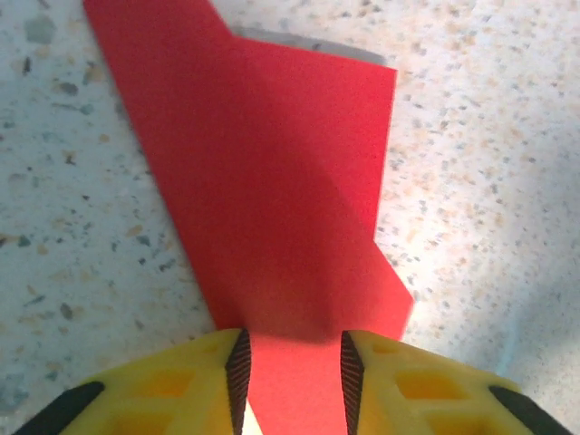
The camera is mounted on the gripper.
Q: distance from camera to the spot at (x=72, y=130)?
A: roughly 67 mm
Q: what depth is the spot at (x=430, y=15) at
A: roughly 105 mm
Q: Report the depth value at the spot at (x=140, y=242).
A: roughly 78 mm
